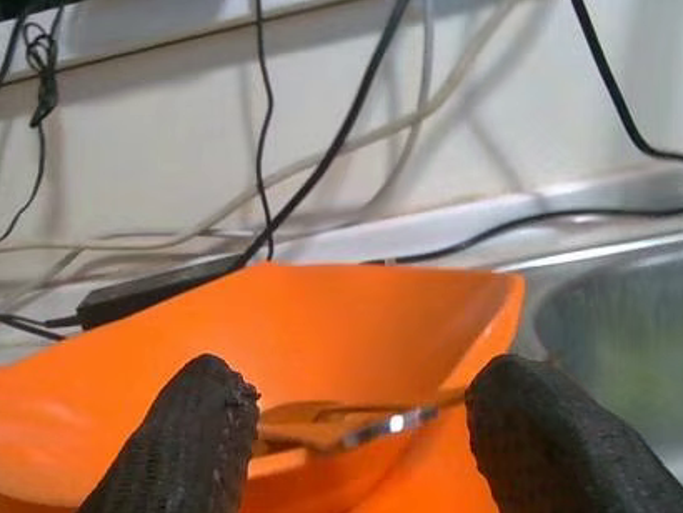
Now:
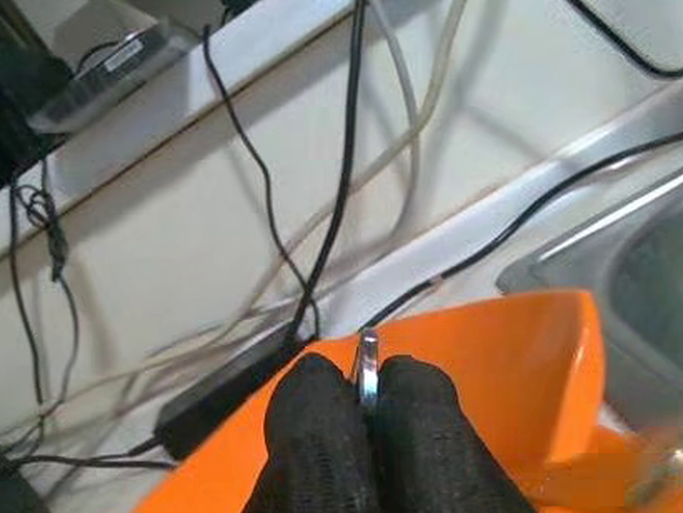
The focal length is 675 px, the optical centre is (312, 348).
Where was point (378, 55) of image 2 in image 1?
[411, 36]
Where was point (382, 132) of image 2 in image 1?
[389, 106]
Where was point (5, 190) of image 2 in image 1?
[11, 22]
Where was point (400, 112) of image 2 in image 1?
[412, 94]
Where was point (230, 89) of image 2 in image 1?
[266, 12]
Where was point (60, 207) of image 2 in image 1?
[62, 60]
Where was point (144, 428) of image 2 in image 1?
[67, 306]
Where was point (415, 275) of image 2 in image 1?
[373, 251]
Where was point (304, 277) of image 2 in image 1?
[270, 215]
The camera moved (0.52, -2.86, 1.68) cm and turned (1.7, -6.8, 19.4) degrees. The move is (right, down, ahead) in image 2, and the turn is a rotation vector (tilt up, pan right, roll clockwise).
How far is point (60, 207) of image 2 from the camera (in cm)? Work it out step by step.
In image 1: (62, 60)
Lens distortion: small
With the camera's turn undone = (62, 60) rotated by (-1.7, 6.8, -19.4) degrees = (78, 175)
Disparity in y = 175 - 207 = -32 px
Pixels from centre = 175 - 348 = -173 px
Depth = (focal length * move down - pixels from centre * move ahead) / disparity = (675 * (-2.86) - (-173) * 1.68) / (-32) = (-1930.5 - (-290.64)) / (-32) = -1639.86 / (-32) = 51.2 cm
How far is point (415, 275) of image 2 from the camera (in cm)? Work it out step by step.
In image 1: (373, 251)
Lens distortion: small
With the camera's turn undone = (373, 251) rotated by (-1.7, 6.8, -19.4) degrees = (420, 241)
Disparity in y = 241 - 275 = -34 px
Pixels from centre = 241 - 348 = -107 px
Depth = (focal length * move down - pixels from centre * move ahead) / disparity = (675 * (-2.86) - (-107) * 1.68) / (-34) = (-1930.5 - (-179.76)) / (-34) = -1750.74 / (-34) = 51.5 cm
